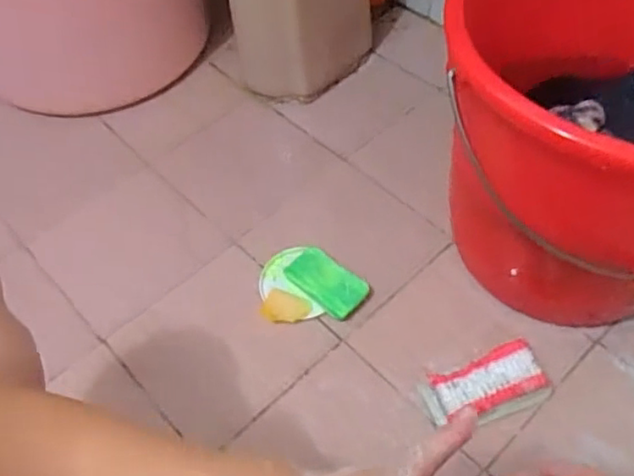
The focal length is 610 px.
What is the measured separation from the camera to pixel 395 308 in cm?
73.1

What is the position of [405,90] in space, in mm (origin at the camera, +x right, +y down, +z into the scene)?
(135, -227, 935)

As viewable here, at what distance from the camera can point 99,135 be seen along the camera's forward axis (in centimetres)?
92.5

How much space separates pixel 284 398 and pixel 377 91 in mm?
499

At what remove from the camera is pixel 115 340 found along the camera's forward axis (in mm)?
714

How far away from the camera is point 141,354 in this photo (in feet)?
2.29

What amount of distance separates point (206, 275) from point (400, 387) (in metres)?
0.28

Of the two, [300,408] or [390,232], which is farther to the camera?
[390,232]

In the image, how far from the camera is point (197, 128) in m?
0.92

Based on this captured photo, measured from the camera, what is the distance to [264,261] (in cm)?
77.0

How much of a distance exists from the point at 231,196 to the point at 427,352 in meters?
0.34

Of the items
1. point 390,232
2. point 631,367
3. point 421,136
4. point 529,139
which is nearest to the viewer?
point 529,139

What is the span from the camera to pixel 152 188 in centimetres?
86.2

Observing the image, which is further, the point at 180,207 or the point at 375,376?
the point at 180,207

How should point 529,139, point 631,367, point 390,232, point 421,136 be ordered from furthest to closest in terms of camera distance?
point 421,136, point 390,232, point 631,367, point 529,139

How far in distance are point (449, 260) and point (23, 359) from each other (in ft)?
1.70

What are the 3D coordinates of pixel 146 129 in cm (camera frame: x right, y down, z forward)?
(-26.0, -16.5, 92.6)

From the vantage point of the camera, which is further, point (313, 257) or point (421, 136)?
point (421, 136)

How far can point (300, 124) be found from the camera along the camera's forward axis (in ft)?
2.95

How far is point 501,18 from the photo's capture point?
673 millimetres

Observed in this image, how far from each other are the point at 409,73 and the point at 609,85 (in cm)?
33.0

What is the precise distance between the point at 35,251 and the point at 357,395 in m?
0.46

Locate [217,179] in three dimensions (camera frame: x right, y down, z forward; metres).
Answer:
(-0.139, -0.082, 0.855)
